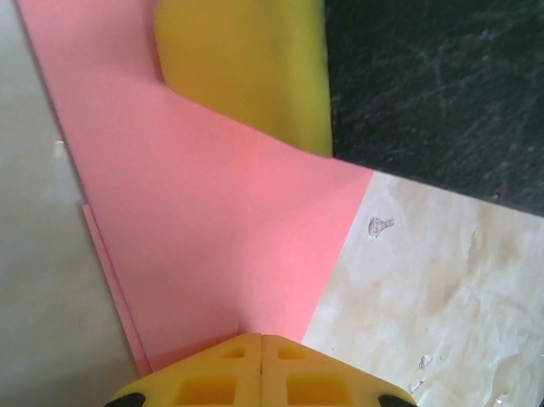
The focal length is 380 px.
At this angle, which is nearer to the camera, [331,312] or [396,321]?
[331,312]

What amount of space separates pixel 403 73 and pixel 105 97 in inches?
2.08

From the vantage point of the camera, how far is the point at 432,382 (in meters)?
0.16

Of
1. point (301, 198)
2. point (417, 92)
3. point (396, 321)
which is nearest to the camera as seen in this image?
point (417, 92)

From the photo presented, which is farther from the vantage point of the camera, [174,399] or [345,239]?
[345,239]

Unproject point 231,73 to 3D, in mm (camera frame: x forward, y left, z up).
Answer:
(53, 6, 18)

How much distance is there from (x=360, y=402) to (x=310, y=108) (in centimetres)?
4.8

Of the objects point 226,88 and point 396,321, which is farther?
point 396,321

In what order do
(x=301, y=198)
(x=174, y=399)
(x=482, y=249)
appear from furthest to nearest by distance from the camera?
(x=482, y=249) > (x=301, y=198) > (x=174, y=399)

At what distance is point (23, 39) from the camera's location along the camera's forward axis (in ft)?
0.20

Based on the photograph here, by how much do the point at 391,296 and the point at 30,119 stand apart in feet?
0.40

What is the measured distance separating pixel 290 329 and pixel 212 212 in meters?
0.04

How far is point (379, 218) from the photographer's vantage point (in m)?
0.12

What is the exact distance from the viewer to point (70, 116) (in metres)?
0.07

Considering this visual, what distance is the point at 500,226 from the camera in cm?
19.1

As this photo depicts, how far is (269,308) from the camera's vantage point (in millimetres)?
98

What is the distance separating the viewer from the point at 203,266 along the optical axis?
84mm

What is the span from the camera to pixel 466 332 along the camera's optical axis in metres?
0.18

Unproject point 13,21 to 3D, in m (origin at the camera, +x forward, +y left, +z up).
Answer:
(0.058, 0.041, 0.029)

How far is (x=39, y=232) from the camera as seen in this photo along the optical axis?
0.207 ft

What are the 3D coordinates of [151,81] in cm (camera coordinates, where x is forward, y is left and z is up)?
(7.3, 2.3, 2.4)

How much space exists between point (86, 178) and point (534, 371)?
0.31 meters

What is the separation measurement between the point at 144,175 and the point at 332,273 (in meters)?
0.06
